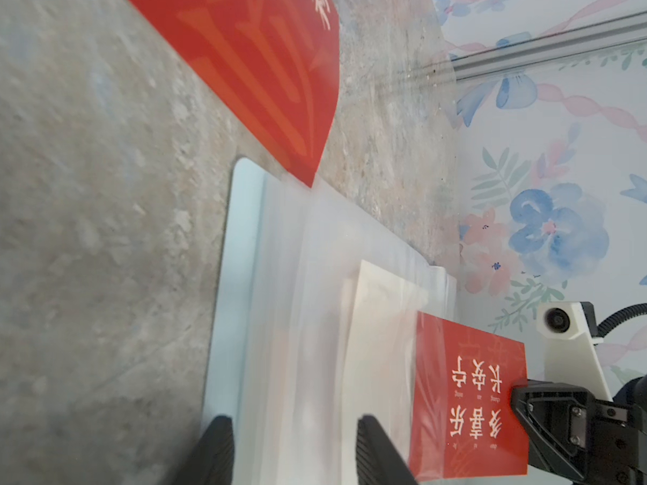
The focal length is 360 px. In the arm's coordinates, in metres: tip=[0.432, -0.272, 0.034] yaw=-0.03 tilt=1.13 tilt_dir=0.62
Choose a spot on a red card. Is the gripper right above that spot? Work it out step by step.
Red card: at (469, 439)
Spot straight below the gripper: (254, 418)
Error right in the image ≈ 0.206 m
Error up in the image ≈ -0.074 m
Image right, in the arm's axes = (cos(yaw), sin(yaw)) = (cos(-0.03), sin(-0.03)) = (1.000, -0.030)
Image up, in the arm's axes = (-sin(yaw), cos(yaw)) = (0.030, 1.000)
Move = error right × image right + error up × image up = 0.206 × (1.000, -0.030) + (-0.074) × (0.030, 1.000) = (0.204, -0.080) m
New position = tip + move = (0.432, -0.272) + (0.204, -0.080) = (0.636, -0.352) m
Length of the move = √(0.204² + (-0.080)²) = 0.219 m
Lined up (within 0.02 m)? 0.219 ≥ 0.02, so no
